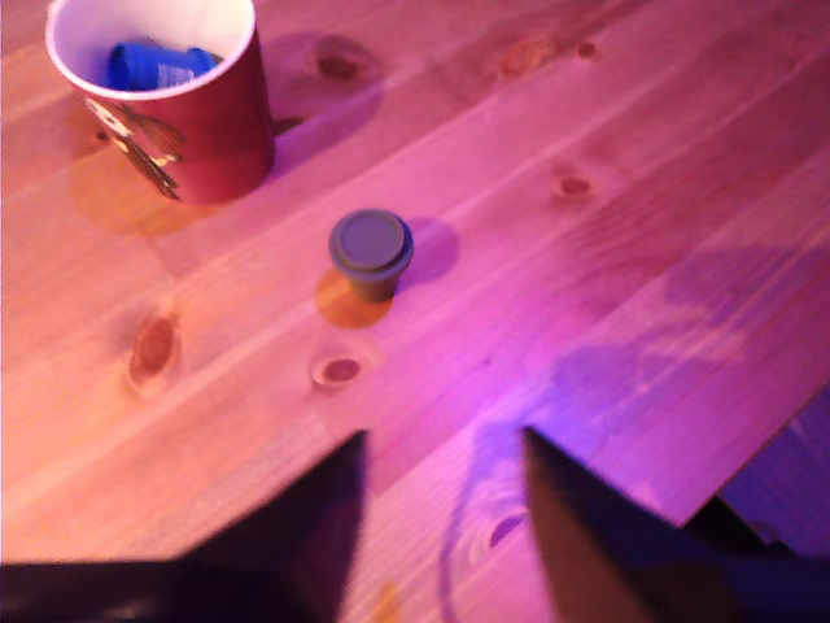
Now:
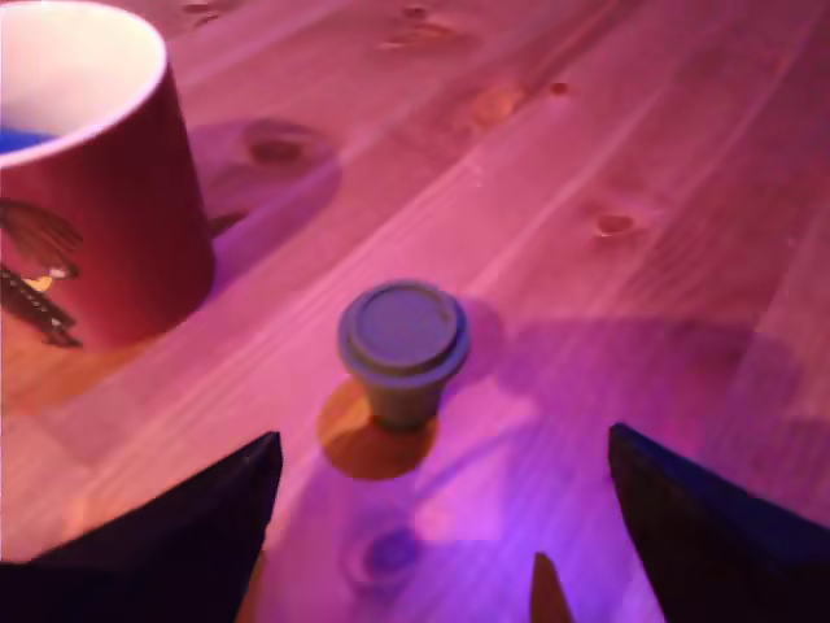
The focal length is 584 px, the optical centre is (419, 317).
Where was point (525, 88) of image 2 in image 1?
[558, 44]
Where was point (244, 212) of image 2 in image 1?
[302, 117]
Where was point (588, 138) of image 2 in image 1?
[590, 104]
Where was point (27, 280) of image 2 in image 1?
[152, 159]
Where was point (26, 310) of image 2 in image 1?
[149, 174]
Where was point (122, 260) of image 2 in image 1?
[210, 155]
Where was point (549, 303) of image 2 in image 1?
[498, 238]
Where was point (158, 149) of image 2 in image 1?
[240, 89]
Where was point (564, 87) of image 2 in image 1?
[592, 49]
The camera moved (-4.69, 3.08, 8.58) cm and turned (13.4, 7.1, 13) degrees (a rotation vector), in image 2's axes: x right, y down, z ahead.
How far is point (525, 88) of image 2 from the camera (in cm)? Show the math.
Same point in image 1: (558, 44)
Lens distortion: small
Corrected for the turn = (558, 44) rotated by (-13.4, -7.1, -13) degrees = (432, 185)
Shift in y = 185 − 88 = 97 px
Pixels from centre = 185 − 317 = -132 px
Depth = (focal length × move down − pixels from centre × move ahead) ÷ shift = (584 × 3.08 − (-132) × 8.58) ÷ 97 = (1798.72 − (-1132.56)) ÷ 97 = 2931.28 ÷ 97 = 30.2 cm
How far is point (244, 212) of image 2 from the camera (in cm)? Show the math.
Same point in image 1: (302, 117)
Lens distortion: small
Corrected for the turn = (302, 117) rotated by (-13.4, -7.1, -13) degrees = (205, 294)
Shift in y = 294 − 212 = 82 px
Pixels from centre = 294 − 317 = -23 px
Depth = (focal length × move down − pixels from centre × move ahead) ÷ shift = (584 × 3.08 − (-23) × 8.58) ÷ 82 = (1798.72 − (-197.34)) ÷ 82 = 1996.06 ÷ 82 = 24.3 cm
